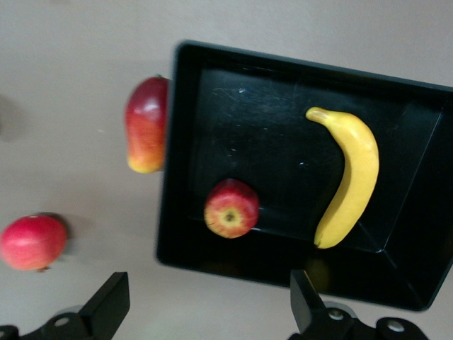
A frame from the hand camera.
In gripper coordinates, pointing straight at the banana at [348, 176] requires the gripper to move up.
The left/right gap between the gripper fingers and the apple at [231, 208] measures 1.3 cm to the right.
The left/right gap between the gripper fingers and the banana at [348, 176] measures 16.0 cm to the right.
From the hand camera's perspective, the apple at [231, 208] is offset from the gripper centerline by 0.5 cm up.
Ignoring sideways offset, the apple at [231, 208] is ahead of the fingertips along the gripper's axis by 16.5 cm.
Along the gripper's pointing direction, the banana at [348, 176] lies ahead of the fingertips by 18.2 cm.
